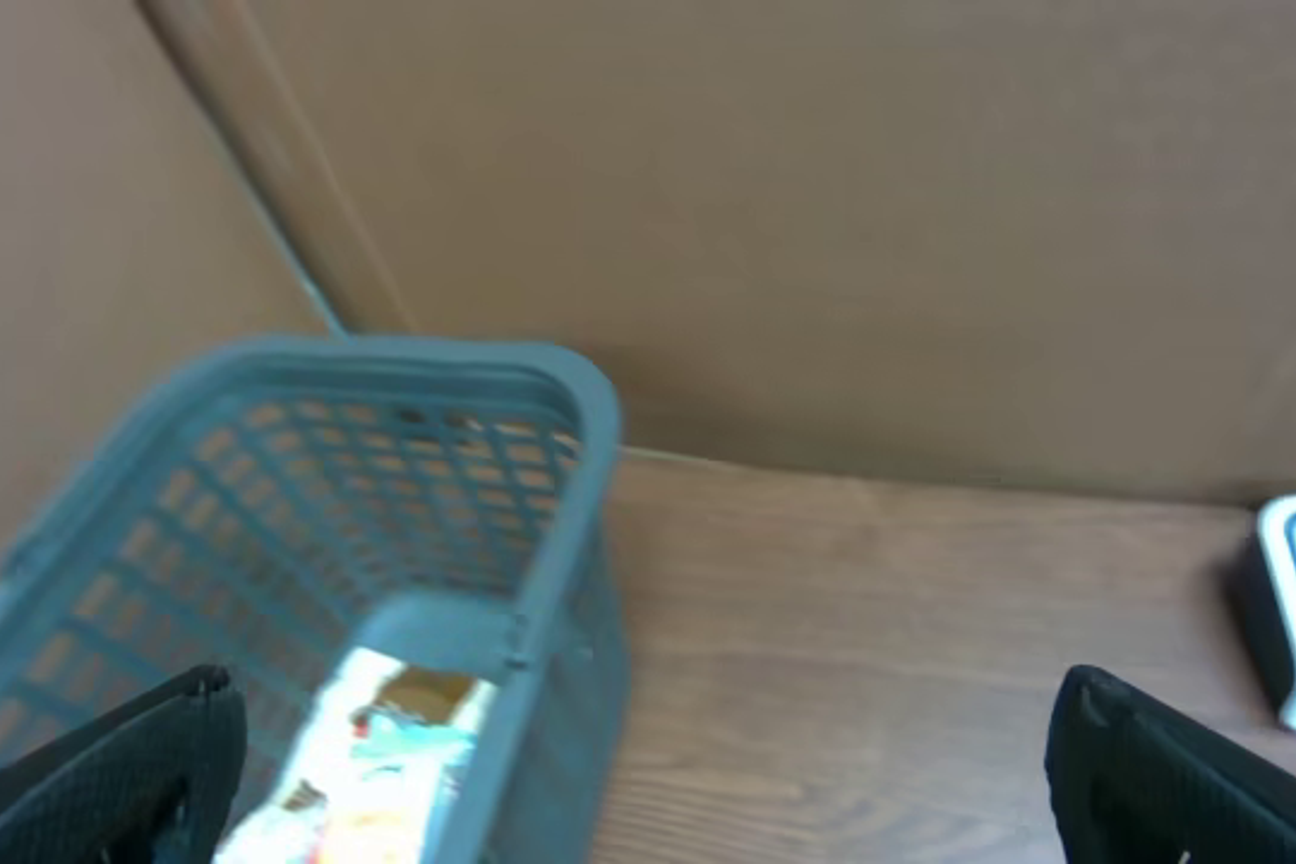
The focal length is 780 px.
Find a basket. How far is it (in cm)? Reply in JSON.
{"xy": [334, 500], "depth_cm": 54.5}
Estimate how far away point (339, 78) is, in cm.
54.9
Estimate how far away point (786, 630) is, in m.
0.581
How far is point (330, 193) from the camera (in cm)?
64.3
